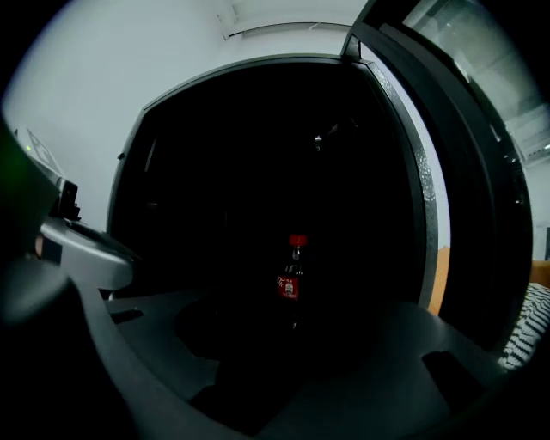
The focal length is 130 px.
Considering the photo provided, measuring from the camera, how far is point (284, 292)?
174 mm

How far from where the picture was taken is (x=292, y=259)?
192mm

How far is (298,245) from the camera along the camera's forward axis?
188 millimetres

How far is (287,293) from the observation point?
0.564 ft
